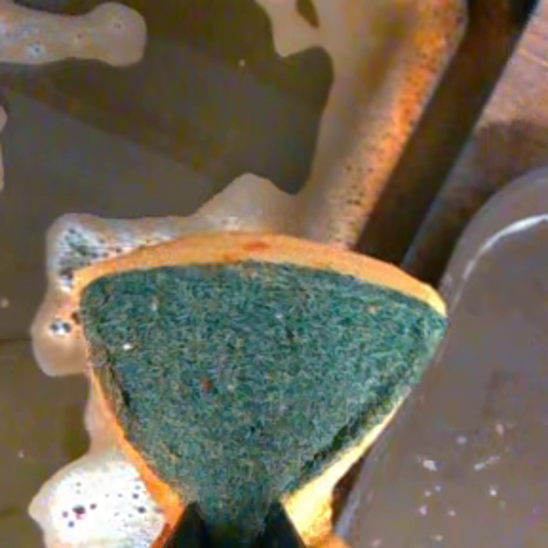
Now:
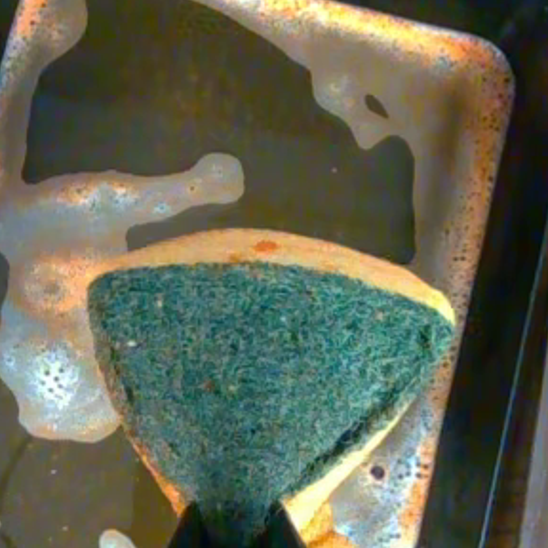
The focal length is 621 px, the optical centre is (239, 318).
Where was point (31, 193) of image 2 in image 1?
out of view
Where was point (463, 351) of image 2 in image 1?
hidden
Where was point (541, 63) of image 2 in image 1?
[498, 2]
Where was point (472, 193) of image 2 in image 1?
[387, 134]
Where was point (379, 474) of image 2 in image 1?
hidden
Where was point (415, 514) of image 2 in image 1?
hidden
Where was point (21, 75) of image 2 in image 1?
out of view
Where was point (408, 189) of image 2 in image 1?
[321, 108]
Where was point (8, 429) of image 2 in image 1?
out of view
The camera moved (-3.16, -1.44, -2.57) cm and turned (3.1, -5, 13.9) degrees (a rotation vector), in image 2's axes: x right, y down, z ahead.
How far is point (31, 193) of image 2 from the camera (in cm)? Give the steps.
Match in image 1: out of view, so can't triangulate
Depth: about 20.6 cm
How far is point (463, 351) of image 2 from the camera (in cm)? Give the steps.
Match in image 1: hidden, so can't triangulate
Depth: about 20.2 cm
